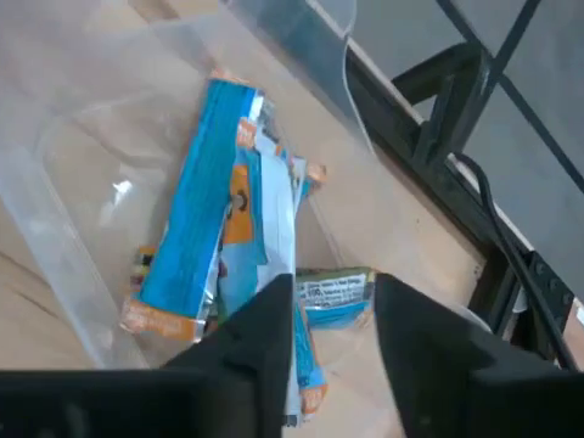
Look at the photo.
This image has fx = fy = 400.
fingertips to the blue-and-white bar at <270, 243> along approach axis ... 4.1 cm
the blue-and-white bar at <270, 243> L/R ... left
